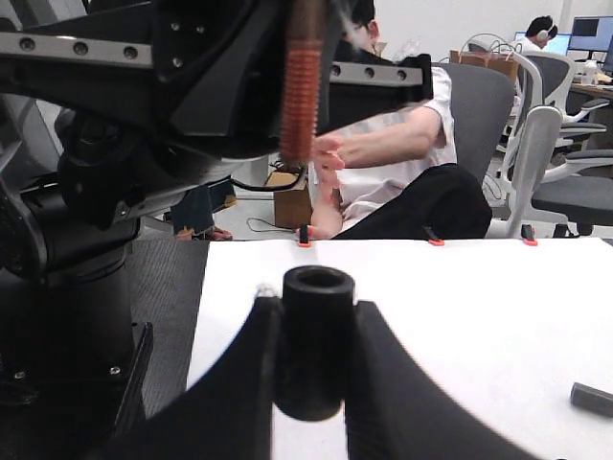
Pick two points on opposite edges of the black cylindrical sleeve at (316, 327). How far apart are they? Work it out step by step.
Actual size ≈ 3.5 cm
Endpoints: (306, 420), (323, 267)
Apparent size = √((323 - 306)² + (420 - 267)²) = 154 px
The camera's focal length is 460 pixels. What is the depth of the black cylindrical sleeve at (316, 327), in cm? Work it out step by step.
Depth = focal length × actual size / apparent size = 460 × 3.5 / 154 = 10.5 cm
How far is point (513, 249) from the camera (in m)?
0.676
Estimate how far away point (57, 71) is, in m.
0.141
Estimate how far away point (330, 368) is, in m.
0.104
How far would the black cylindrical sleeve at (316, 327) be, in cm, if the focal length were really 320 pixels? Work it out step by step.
Depth = focal length × actual size / apparent size = 320 × 3.5 / 154 = 7.3 cm
